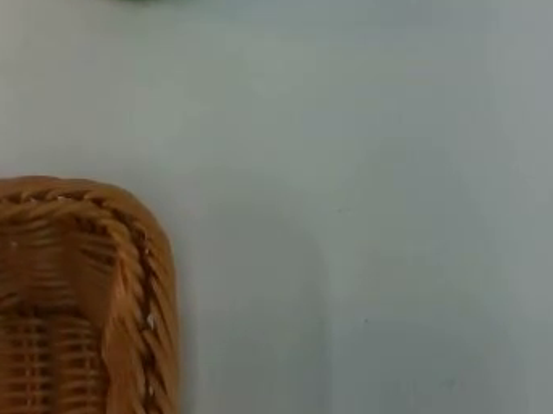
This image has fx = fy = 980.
### What depth does the camera see the point at <418, 211> at? Give it in m.
0.394 meters.

### From the camera's point of view, is the point at <329, 33> or the point at <518, 401> farther away?
The point at <329, 33>.

### How far from the camera would you say the point at <518, 92> is? Give it in m.
0.414 meters.

### Give me the depth of the point at <329, 242>. Give it in m.
0.390 meters.

